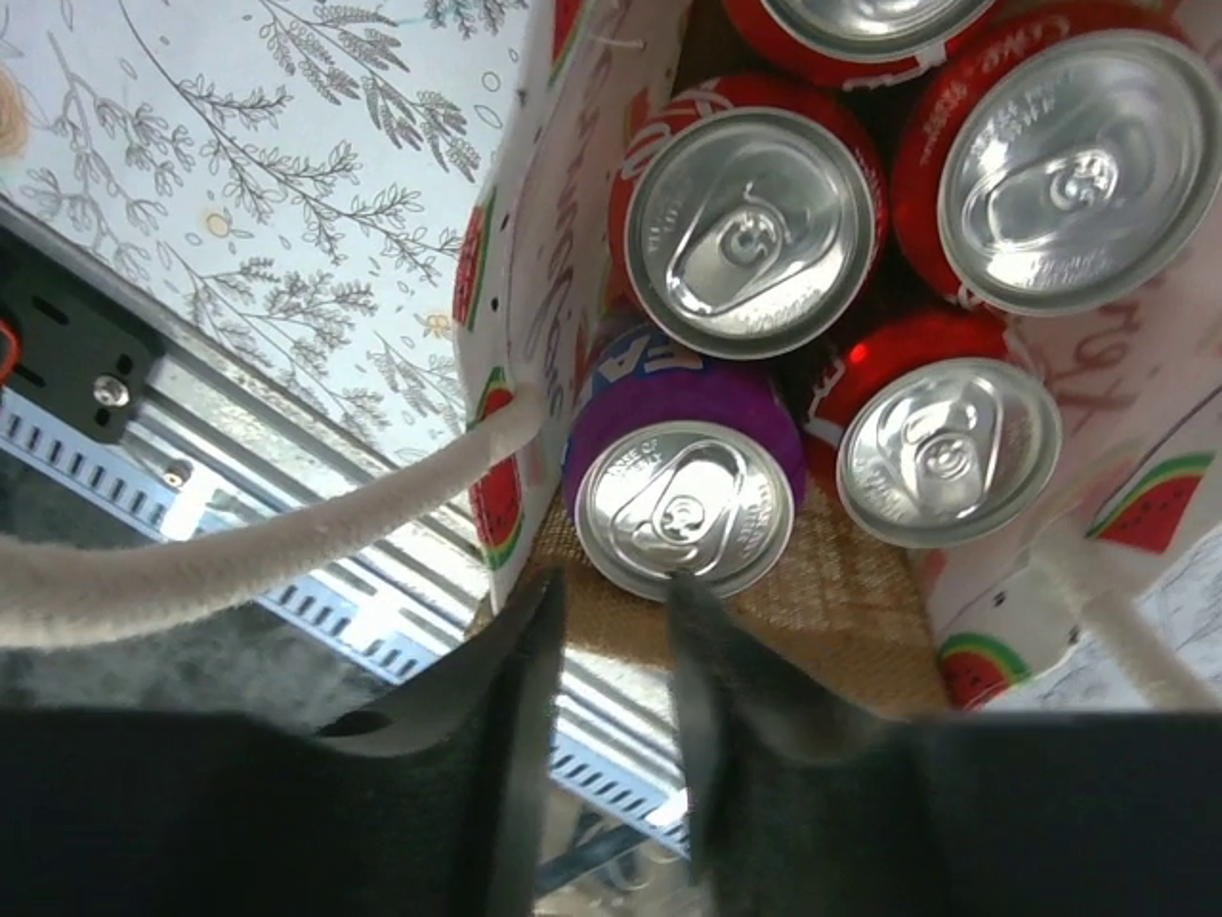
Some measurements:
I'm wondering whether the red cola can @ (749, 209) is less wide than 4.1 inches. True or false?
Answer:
true
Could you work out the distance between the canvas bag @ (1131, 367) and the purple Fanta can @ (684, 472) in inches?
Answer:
5
